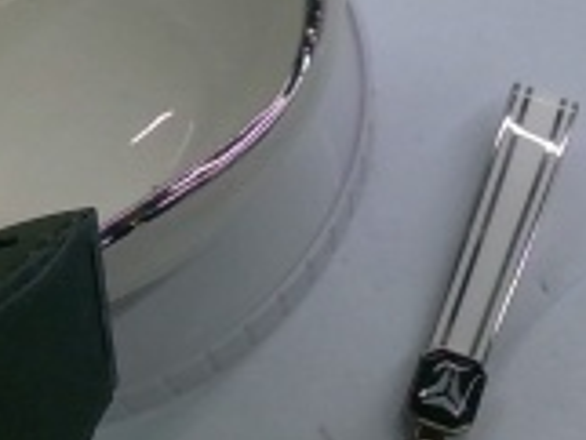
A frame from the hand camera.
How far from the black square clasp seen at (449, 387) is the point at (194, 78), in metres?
0.098 metres
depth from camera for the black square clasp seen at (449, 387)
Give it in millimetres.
178 millimetres
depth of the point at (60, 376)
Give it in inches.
3.3 inches
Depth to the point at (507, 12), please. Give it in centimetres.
22.8 centimetres
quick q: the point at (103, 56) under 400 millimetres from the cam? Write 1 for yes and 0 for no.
1
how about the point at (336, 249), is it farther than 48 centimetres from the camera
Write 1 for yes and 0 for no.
0
